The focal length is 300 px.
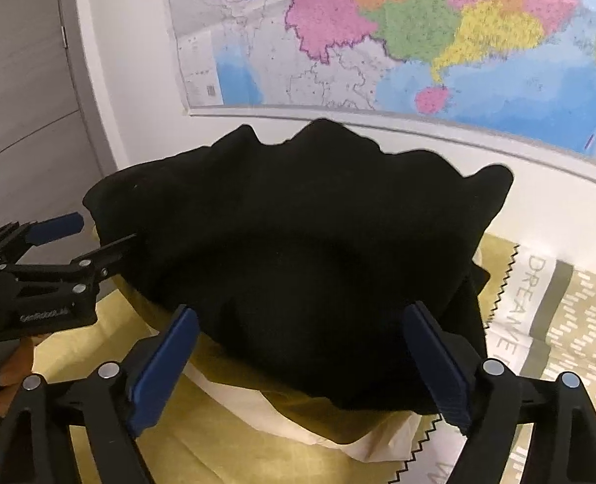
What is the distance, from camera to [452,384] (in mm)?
68

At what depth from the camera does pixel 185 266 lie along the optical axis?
0.172 meters

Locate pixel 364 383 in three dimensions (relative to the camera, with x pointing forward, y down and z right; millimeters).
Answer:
(117, 60, 28)

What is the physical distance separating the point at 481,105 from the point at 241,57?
0.341m

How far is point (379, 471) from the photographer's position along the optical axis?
16.6 cm

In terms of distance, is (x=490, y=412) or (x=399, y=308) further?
(x=399, y=308)

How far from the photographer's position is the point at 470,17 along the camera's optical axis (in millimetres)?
174

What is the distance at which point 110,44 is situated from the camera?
2.344ft

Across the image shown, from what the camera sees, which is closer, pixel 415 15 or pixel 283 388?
pixel 283 388

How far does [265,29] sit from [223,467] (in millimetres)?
480

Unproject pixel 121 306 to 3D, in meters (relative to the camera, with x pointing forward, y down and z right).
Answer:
(0.342, 0.086, -0.228)

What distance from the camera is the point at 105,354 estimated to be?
287mm

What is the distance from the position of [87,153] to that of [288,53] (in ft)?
3.618

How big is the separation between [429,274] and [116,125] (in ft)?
4.340

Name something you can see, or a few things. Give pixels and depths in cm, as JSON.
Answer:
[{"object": "folded black fabric garment", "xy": [298, 254], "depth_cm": 15.4}]

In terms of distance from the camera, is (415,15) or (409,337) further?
(415,15)

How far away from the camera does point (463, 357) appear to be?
0.072 m

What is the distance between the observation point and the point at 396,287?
0.441 feet
